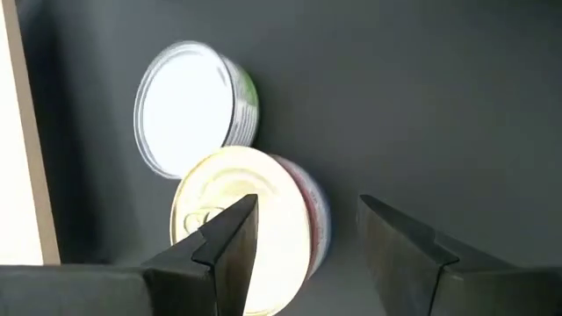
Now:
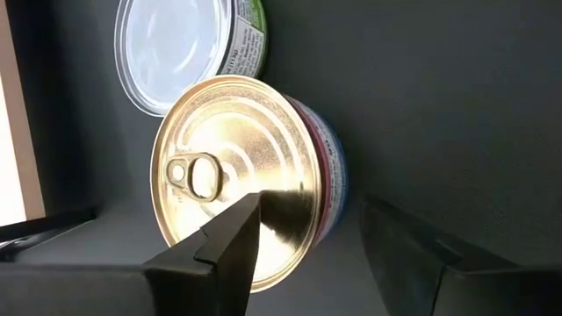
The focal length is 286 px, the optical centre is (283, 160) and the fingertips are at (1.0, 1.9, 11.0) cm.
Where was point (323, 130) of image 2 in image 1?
[309, 183]
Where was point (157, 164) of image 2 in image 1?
[175, 218]
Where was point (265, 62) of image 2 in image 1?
[259, 127]
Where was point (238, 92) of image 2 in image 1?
[242, 159]
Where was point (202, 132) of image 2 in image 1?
[212, 192]
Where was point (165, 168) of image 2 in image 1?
[182, 221]
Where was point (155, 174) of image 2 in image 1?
[174, 227]
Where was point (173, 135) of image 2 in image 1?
[188, 195]
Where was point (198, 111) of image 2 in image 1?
[208, 176]
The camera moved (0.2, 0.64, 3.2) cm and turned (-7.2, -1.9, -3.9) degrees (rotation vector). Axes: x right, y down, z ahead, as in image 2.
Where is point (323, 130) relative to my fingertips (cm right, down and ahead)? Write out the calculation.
Same point in image 1: (309, 183)
Lens distortion: small
Corrected for the turn = (309, 183) rotated by (7.2, 1.9, 3.9) degrees = (318, 149)
Parallax in y = 149 − 130 = 19 px
Pixels from centre = 149 − 160 = -11 px
Depth = (focal length × move down − pixels from centre × move ahead) / parallax = (286 × 0.64 − (-11) × 3.2) / 19 = (183.04 − (-35.2)) / 19 = 218.24 / 19 = 11.5 cm
Right of the camera = (x − centre x) × depth / focal length = (323 − 283) × 11.5 / 286 = 1.6 cm
Down from the camera = (y − centre y) × depth / focal length = (130 − 160) × 11.5 / 286 = -1.2 cm
Offset = (right, down, depth) − fingertips = (1.6, -1.2, 11.5) − (1.0, 1.9, 11.0) = (0.6, -3.1, 0.5) cm
Between the fingers? no
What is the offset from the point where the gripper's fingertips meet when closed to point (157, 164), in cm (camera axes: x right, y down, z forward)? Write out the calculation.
Same point in image 1: (175, 218)
Lens distortion: small
Corrected for the turn = (175, 218) rotated by (7.2, 1.9, 3.9) degrees = (185, 174)
Parallax in x = 185 − 157 = 28 px
Pixels from centre = 185 − 283 = -98 px
Depth = (focal length × move right − pixels from centre × move ahead) / parallax = (286 × 0.2 − (-98) × 3.2) / 28 = (57.2 − (-313.6)) / 28 = 370.8 / 28 = 13.2 cm
Right of the camera = (x − centre x) × depth / focal length = (157 − 283) × 13.2 / 286 = -5.8 cm
Down from the camera = (y − centre y) × depth / focal length = (164 − 160) × 13.2 / 286 = 0.2 cm
Offset = (right, down, depth) − fingertips = (-5.8, 0.2, 13.2) − (1.0, 1.9, 11.0) = (-6.8, -1.7, 2.2) cm
Between the fingers? no
